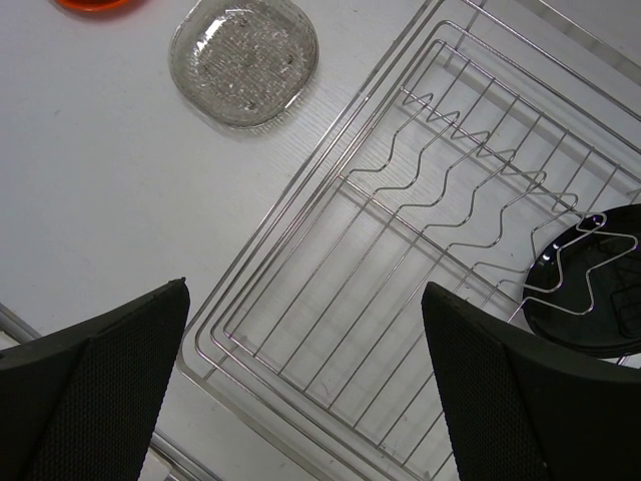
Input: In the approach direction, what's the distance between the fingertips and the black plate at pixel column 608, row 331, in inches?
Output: 2.3 in
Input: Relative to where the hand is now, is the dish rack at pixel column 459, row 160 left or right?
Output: right
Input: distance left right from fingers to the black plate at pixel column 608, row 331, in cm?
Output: right by 22.7 cm
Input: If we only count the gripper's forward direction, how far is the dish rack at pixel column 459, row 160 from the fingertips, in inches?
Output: 9.6 in
